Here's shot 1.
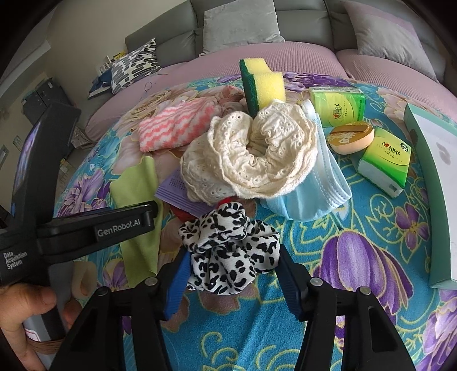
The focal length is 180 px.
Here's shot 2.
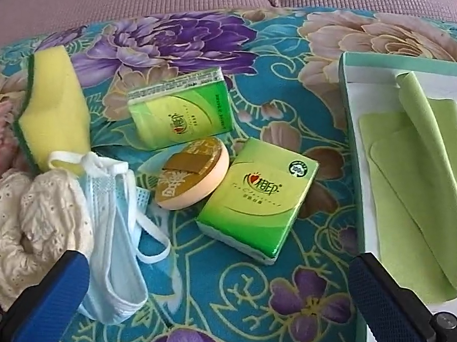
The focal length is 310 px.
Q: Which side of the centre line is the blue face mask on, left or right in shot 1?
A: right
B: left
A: A
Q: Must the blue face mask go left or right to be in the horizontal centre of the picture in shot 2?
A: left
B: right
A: B
